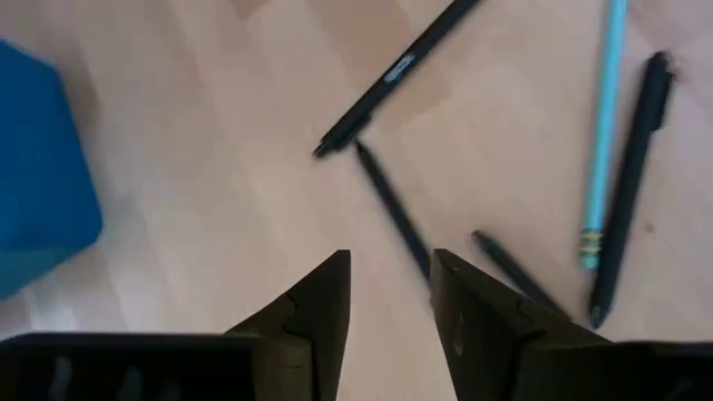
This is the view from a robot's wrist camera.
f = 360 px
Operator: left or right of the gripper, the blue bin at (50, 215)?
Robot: left
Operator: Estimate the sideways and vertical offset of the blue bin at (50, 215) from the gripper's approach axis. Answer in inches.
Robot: 8.7 to the left, then 1.4 down
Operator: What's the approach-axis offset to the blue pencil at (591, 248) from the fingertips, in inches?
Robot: 2.6
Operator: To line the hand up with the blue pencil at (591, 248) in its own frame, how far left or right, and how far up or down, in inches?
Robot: 4.2 to the right, then 1.1 down
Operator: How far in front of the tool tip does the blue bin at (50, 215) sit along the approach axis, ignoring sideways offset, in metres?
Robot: 0.127
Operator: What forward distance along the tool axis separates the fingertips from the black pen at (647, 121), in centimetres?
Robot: 8.1
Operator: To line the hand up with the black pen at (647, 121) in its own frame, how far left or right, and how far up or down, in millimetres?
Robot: 130 to the right, then 34 up
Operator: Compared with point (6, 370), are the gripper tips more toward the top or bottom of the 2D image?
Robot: top
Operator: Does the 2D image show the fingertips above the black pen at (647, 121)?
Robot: no
